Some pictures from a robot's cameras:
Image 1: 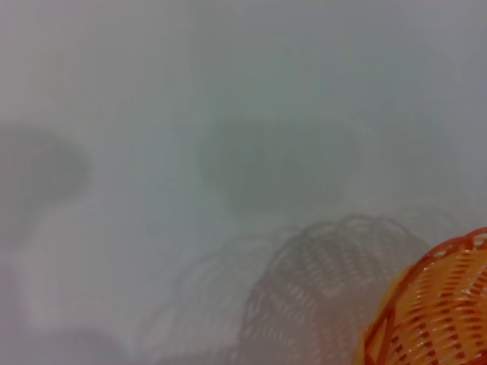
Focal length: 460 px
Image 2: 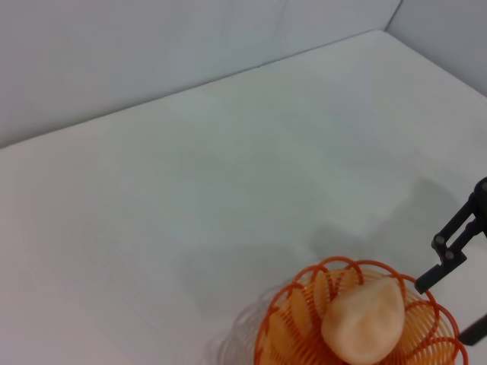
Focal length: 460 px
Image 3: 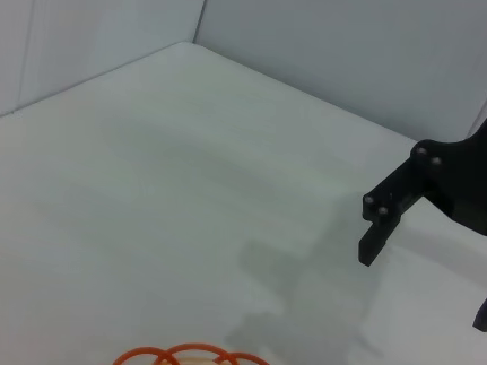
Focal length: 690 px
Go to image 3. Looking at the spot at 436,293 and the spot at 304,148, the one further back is the spot at 304,148.
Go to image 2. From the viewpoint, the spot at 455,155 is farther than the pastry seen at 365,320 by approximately twelve inches.
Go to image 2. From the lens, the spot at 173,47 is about eighteen inches away.
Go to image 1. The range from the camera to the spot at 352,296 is eleven inches.
